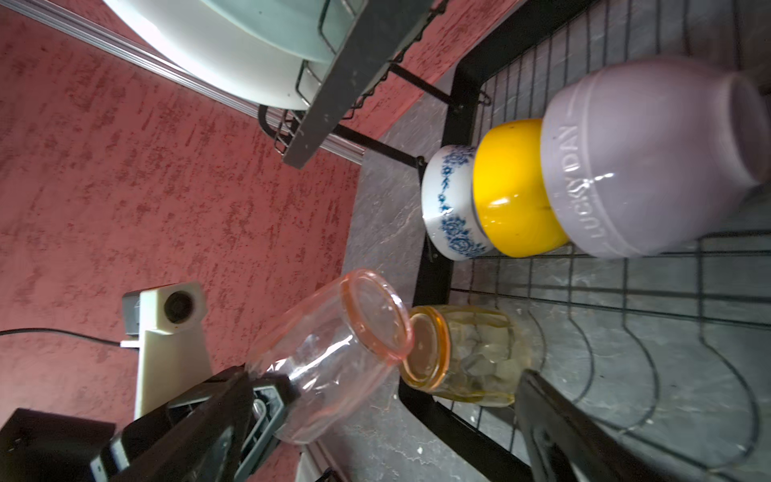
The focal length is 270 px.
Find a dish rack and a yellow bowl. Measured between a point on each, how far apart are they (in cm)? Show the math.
Dish rack: pixel (649, 333), depth ≈ 19.1 cm
Yellow bowl: pixel (518, 219), depth ≈ 19.8 cm
Gap across the image ≈ 11.6 cm
Depth gap = 19.8 - 19.1 = 0.7 cm
Distance = √(gap across the image² + depth gap²) = √(11.6² + 0.7²) = 11.6 cm
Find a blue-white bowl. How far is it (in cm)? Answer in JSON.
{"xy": [453, 228], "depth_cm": 25.2}
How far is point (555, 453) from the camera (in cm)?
7.5
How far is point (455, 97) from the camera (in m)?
0.36
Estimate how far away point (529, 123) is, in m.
0.20
